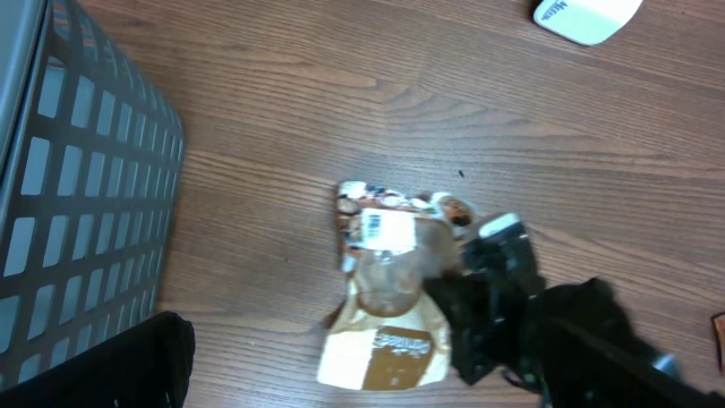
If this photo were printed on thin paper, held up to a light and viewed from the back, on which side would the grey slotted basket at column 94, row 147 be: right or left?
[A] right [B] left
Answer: [A]
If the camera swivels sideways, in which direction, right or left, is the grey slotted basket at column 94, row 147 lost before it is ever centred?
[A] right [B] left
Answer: [A]
